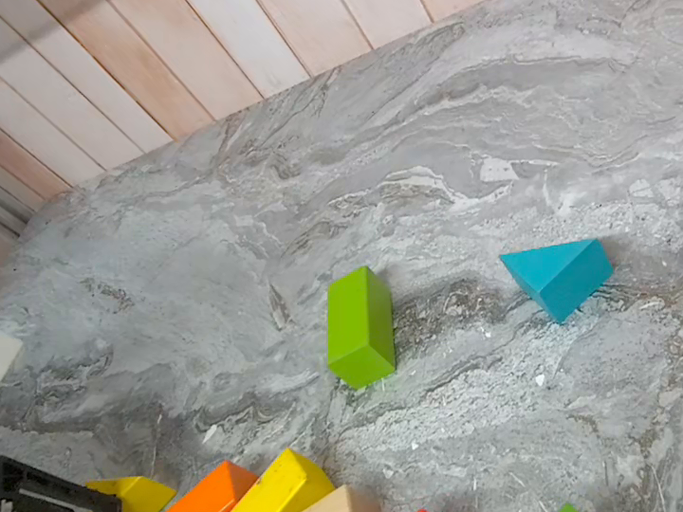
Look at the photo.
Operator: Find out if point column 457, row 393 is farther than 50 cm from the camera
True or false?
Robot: False
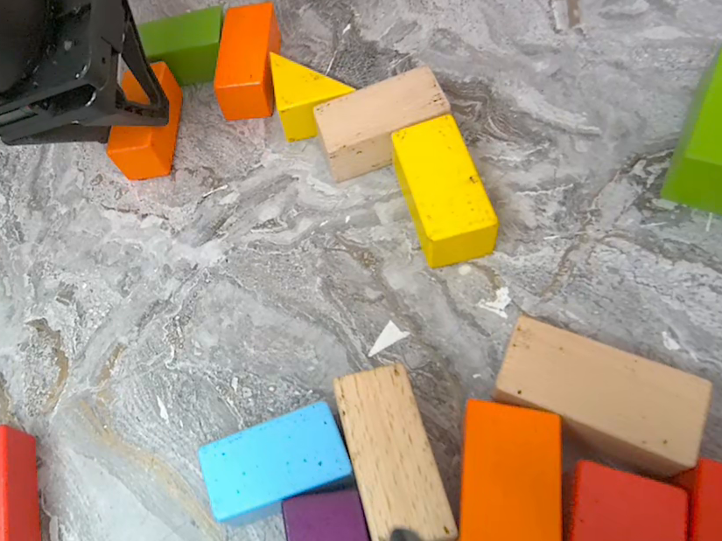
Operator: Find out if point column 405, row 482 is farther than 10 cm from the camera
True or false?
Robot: True
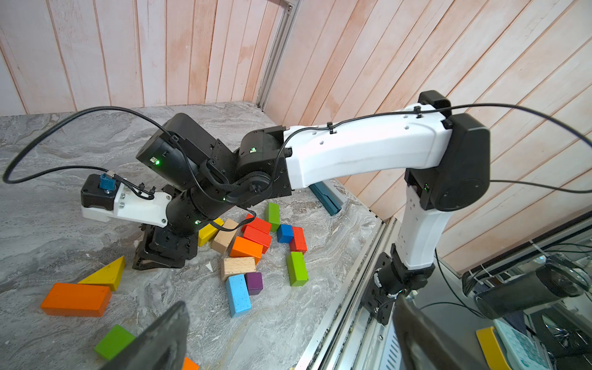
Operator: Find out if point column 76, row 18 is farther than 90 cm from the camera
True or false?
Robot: False
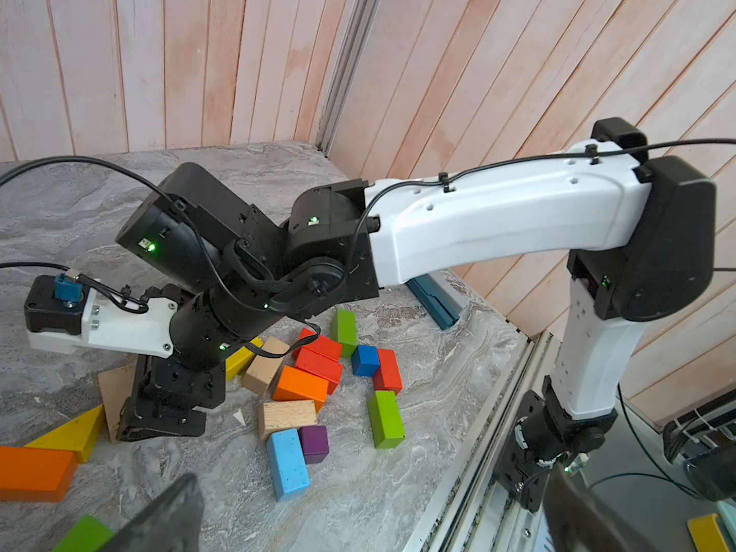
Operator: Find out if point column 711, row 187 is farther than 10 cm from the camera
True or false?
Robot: True
